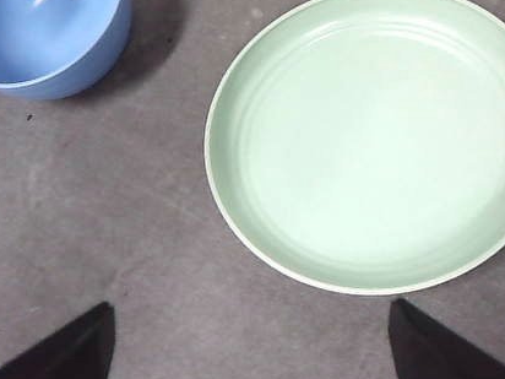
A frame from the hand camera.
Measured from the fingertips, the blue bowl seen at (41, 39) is 39.6 cm away.
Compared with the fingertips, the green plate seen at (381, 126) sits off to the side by 8.2 cm to the right.
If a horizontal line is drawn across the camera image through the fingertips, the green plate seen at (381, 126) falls above it.
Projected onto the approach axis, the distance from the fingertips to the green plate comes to 23.6 cm.
